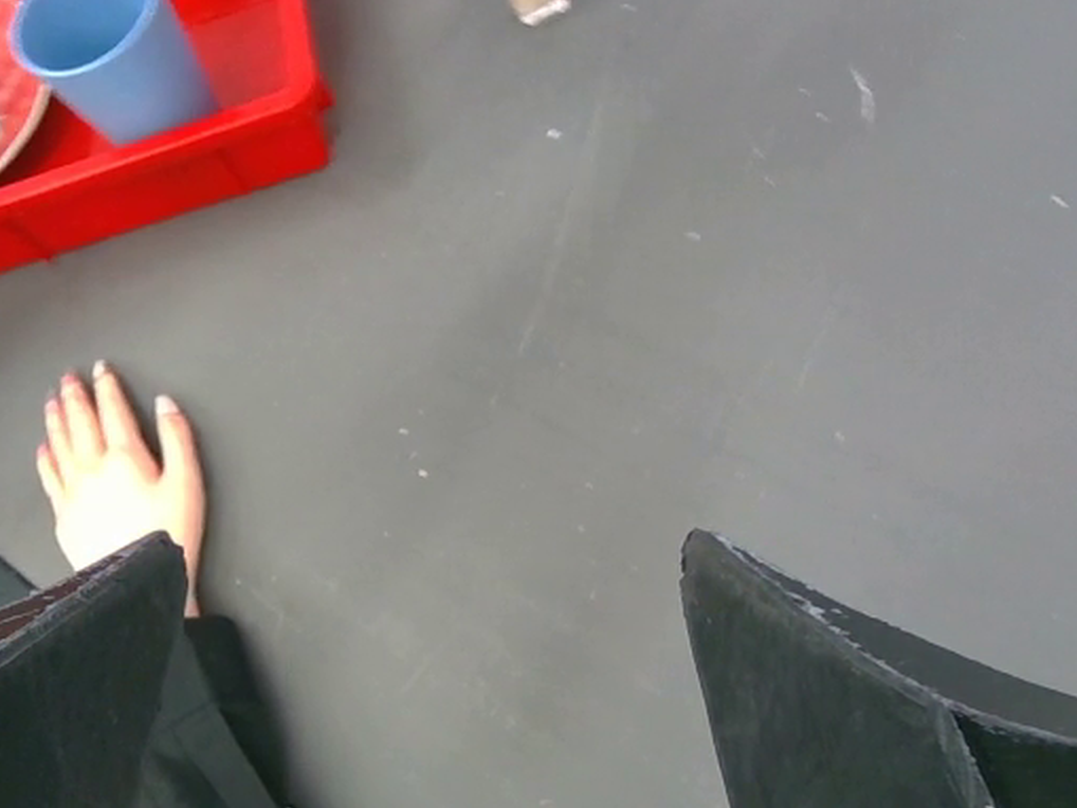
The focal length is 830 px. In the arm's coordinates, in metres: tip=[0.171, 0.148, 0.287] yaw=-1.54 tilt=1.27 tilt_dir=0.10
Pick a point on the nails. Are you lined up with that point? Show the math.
Nails: pixel (102, 369)
Going straight down, the gripper lands at: (562, 690)
Error right in the picture: about -0.275 m
Error up in the picture: about 0.196 m
Picture right, in the arm's axes = (cos(yaw), sin(yaw)) = (cos(-1.54), sin(-1.54)) = (0.031, -1.000)
Picture up, in the arm's axes = (-sin(yaw), cos(yaw)) = (1.000, 0.031)
Move = error right * picture right + error up * picture up = -0.275 * (0.031, -1.000) + 0.196 * (1.000, 0.031) = (0.187, 0.281) m
New position = tip + move = (0.171, 0.148) + (0.187, 0.281) = (0.358, 0.429) m
Distance to move = sqrt(0.187^2 + 0.281^2) = 0.338 m
Lined up (within 0.02 m)? 0.338 >= 0.02, so no
